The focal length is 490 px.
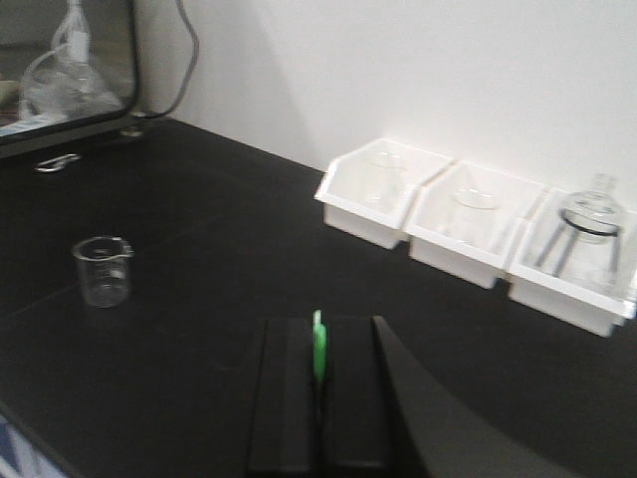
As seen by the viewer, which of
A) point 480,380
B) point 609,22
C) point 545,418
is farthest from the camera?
point 609,22

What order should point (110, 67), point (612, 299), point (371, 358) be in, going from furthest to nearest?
1. point (110, 67)
2. point (612, 299)
3. point (371, 358)

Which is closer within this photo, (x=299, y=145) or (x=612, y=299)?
(x=612, y=299)

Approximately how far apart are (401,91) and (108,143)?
0.636 meters

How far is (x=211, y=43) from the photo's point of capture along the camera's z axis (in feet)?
3.730

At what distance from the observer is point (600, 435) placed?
52.3cm

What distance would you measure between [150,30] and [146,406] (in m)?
1.006

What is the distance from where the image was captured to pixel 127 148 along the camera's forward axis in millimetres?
1077

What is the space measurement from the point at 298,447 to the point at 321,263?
2.235ft

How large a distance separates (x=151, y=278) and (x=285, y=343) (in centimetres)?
61.1

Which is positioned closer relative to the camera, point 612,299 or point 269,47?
point 612,299

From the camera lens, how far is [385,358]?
10.0cm

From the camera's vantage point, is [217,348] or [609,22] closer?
[217,348]

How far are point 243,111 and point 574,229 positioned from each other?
0.760 m

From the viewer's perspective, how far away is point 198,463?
72mm

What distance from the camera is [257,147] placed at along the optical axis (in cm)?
117.0

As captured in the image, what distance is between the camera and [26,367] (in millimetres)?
522

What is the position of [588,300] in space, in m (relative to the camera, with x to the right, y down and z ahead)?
(0.354, 0.101, 0.648)

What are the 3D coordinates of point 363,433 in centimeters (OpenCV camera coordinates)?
(0.8, 3.5, 8.3)

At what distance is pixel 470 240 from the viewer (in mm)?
736

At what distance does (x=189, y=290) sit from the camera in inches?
26.12

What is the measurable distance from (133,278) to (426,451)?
2.171 ft

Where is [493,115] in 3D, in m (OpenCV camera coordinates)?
(0.304, -0.187, 0.856)
